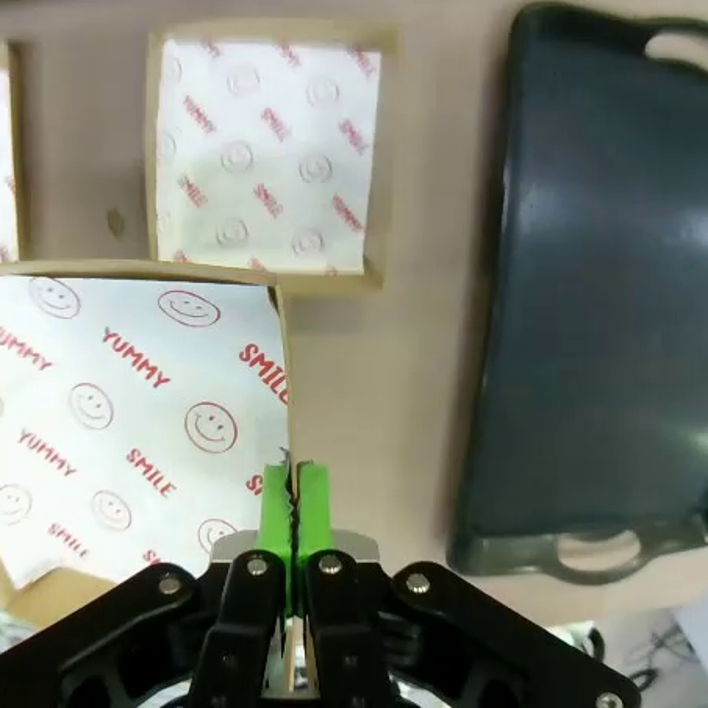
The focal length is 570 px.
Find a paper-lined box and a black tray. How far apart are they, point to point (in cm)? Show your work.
Paper-lined box: at (271, 149), depth ≈ 30.9 cm
Black tray: at (632, 386), depth ≈ 35.4 cm
Difference across the image ≈ 29.3 cm
Depth difference = 35.4 - 30.9 = 4.5 cm
Total distance = sqrt(difference across the image^2 + depth difference^2) = sqrt(29.3^2 + 4.5^2) = 29.6 cm
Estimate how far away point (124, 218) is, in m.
0.33
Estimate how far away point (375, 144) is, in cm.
30.9
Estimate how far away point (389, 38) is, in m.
0.29
